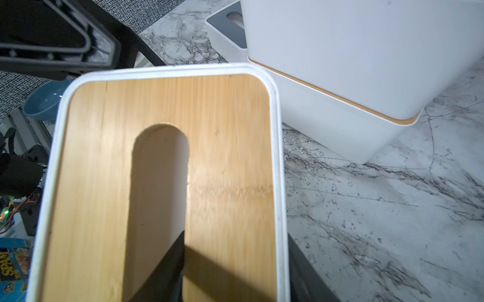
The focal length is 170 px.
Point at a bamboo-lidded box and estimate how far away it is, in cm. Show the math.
Location: (197, 126)
Edges: (45, 183), (283, 182)
Apparent size = √((283 − 45)² + (183 − 182)²) = 238 px
Real size ≈ 11.9 cm
Depth = focal length × real size ÷ apparent size = 170 × 11.9 ÷ 238 = 8.5 cm
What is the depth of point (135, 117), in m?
0.09
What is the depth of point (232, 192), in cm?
7.9
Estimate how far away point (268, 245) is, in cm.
7.3
